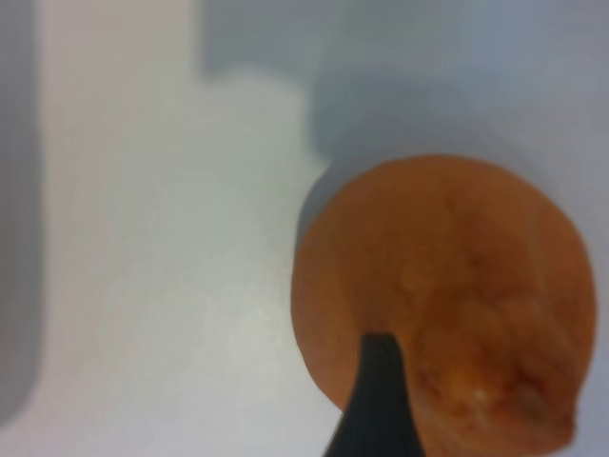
From the viewpoint of this photo, pixel <567, 67> is 5.8 inches away.
The direct distance between pixel <257, 241> and pixel <218, 411> works out to 2.3 inches.
The picture puts pixel <489, 69> at a depth of 5.8 inches.
The distance from pixel <284, 142> to pixel <489, 69> is 2.6 inches.
The camera sees pixel <218, 411> at a depth of 6.4 inches.
In camera coordinates, pixel <64, 157> has a depth of 5.9 inches.
